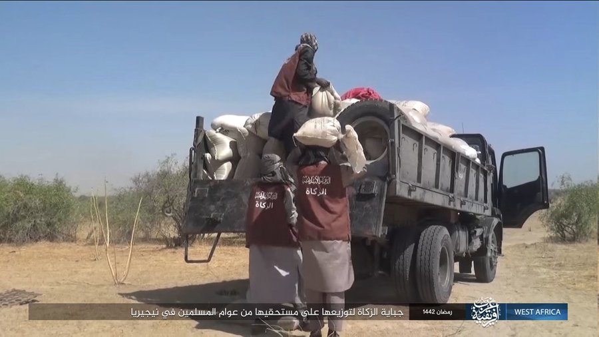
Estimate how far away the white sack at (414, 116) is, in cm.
695.7
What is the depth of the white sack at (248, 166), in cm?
618.0
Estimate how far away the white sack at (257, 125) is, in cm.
595.7
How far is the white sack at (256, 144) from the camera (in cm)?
612.9
